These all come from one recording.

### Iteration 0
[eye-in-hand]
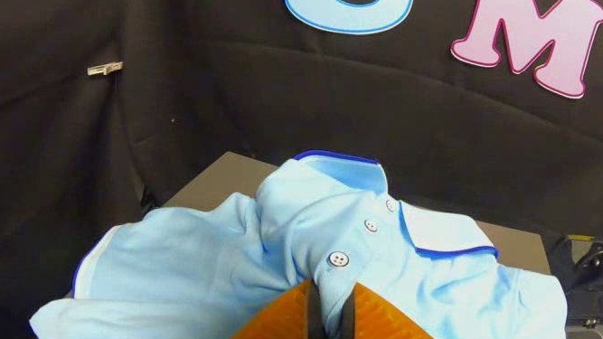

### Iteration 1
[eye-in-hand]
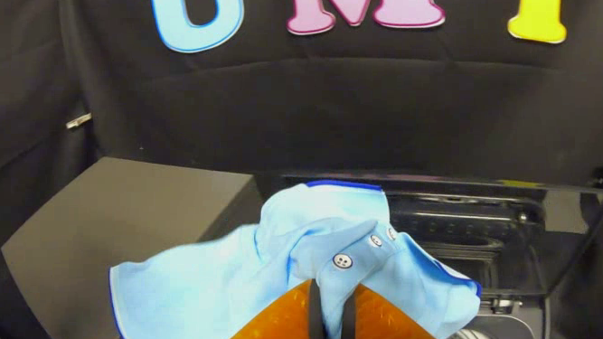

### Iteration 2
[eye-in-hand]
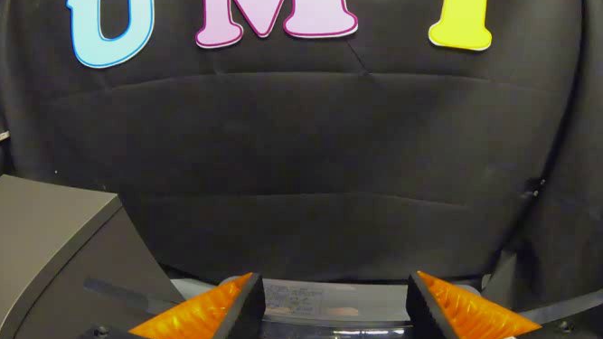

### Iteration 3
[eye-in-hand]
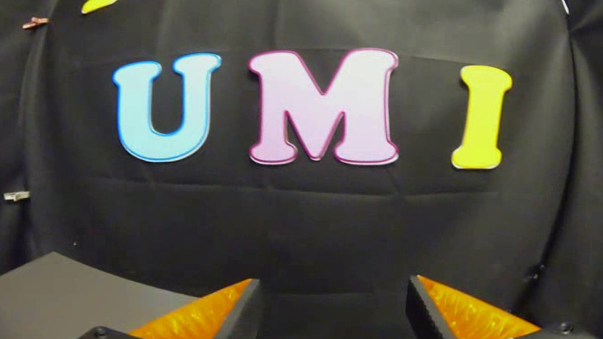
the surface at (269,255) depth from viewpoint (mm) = 634
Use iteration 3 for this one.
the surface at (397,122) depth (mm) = 577
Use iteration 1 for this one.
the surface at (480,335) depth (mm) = 282
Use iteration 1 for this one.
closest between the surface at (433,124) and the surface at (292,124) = surface at (433,124)
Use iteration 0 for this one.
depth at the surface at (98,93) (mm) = 694
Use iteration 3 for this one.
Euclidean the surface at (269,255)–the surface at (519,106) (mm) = 723
